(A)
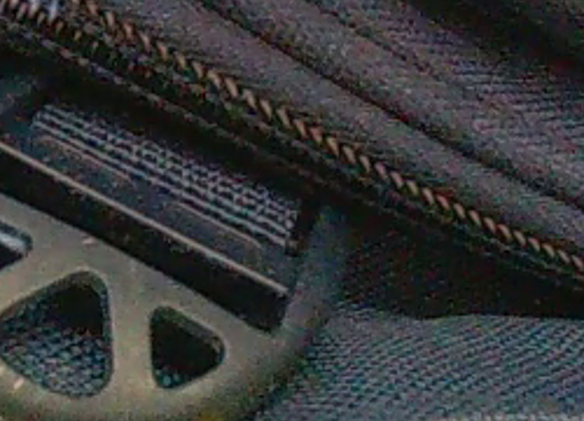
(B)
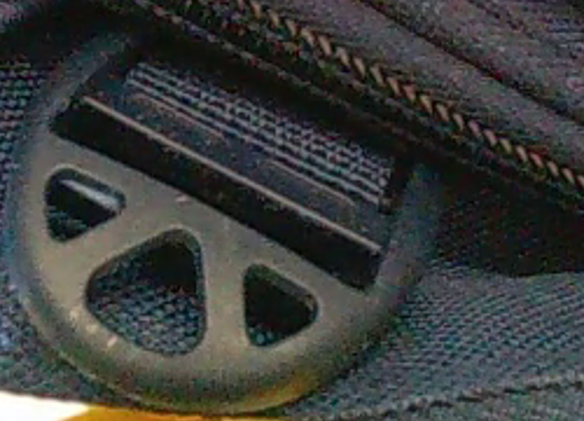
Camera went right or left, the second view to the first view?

Right

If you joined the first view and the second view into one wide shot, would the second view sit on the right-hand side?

No

